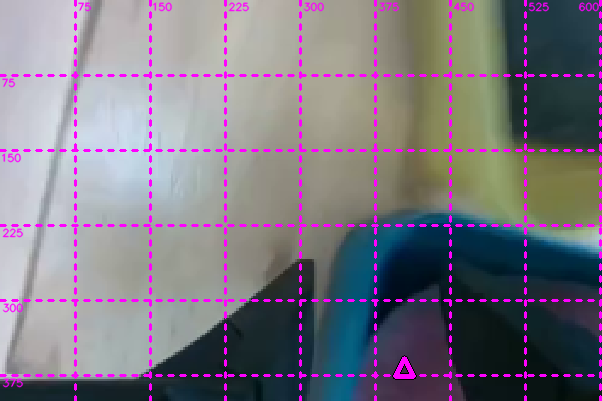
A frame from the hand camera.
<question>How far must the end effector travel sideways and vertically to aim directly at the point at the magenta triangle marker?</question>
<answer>right 1 centimetre / down 4 centimetres</answer>
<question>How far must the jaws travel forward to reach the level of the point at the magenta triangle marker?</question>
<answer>2 centimetres</answer>
